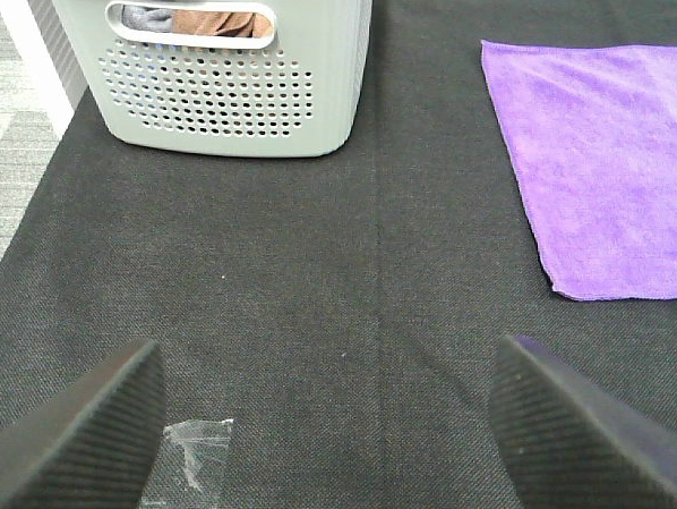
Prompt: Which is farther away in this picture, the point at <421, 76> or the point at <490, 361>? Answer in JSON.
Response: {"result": "point at <421, 76>"}

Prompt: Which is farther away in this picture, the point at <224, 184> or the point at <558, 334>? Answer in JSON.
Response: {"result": "point at <224, 184>"}

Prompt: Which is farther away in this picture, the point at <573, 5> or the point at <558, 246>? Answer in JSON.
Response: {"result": "point at <573, 5>"}

